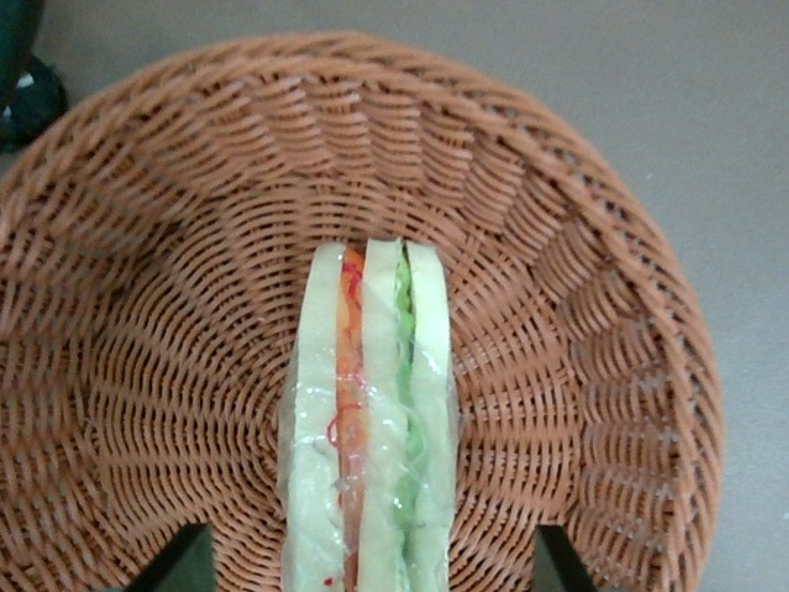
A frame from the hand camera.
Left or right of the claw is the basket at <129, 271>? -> left
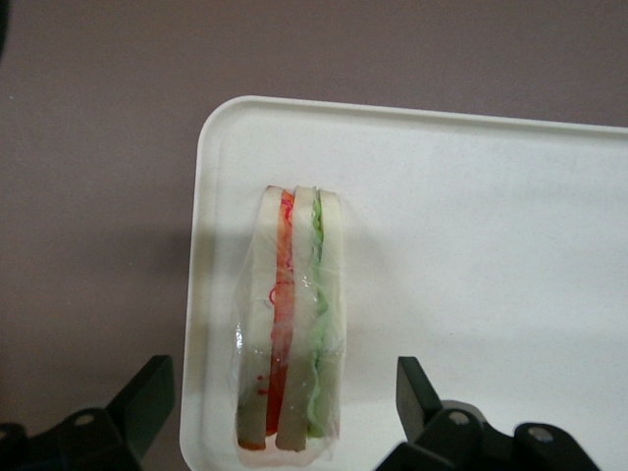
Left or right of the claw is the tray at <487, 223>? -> right
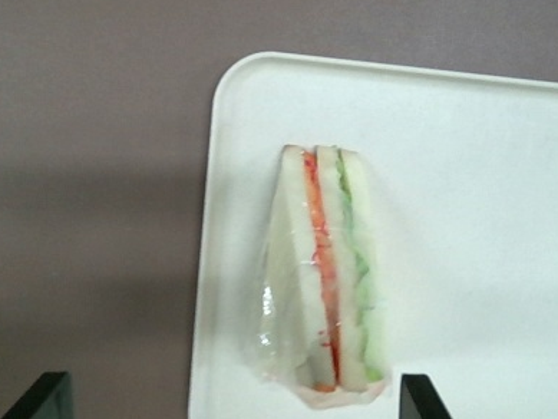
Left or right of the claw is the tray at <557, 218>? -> right
